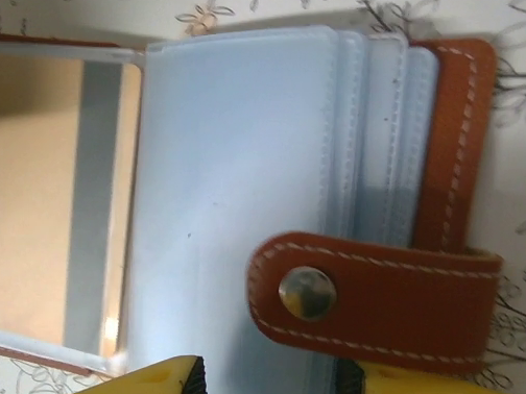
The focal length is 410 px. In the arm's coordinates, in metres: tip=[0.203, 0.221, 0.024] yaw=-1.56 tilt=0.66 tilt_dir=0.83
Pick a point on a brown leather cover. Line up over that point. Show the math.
Brown leather cover: at (413, 309)
Where the gripper would land: (274, 372)
Offset right in the picture ≈ 0.032 m
Offset up in the picture ≈ 0.019 m
Picture right, in the arm's axes = (cos(yaw), sin(yaw)) = (cos(-1.56), sin(-1.56)) = (0.011, -1.000)
Picture up, in the arm's axes = (-sin(yaw), cos(yaw)) = (1.000, 0.011)
Move = offset right * picture right + offset up * picture up = 0.032 * (0.011, -1.000) + 0.019 * (1.000, 0.011) = (0.019, -0.032) m
Goal = tip + move = (0.203, 0.221) + (0.019, -0.032) = (0.222, 0.189) m
Length of the move = sqrt(0.019^2 + (-0.032)^2) = 0.037 m
Lined up to begin with (within 0.02 m)? 0.037 >= 0.02, so no
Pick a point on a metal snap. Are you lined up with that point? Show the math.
Metal snap: at (306, 290)
Where the gripper would land: (274, 372)
Offset right in the picture ≈ 0.015 m
Offset up in the picture ≈ 0.022 m
Picture right, in the arm's axes = (cos(yaw), sin(yaw)) = (cos(-1.56), sin(-1.56)) = (0.011, -1.000)
Picture up, in the arm's axes = (-sin(yaw), cos(yaw)) = (1.000, 0.011)
Move = offset right * picture right + offset up * picture up = 0.015 * (0.011, -1.000) + 0.022 * (1.000, 0.011) = (0.022, -0.015) m
Goal = tip + move = (0.203, 0.221) + (0.022, -0.015) = (0.225, 0.206) m
Length of the move = sqrt(0.022^2 + (-0.015)^2) = 0.027 m
Lined up (within 0.02 m)? 0.027 >= 0.02, so no
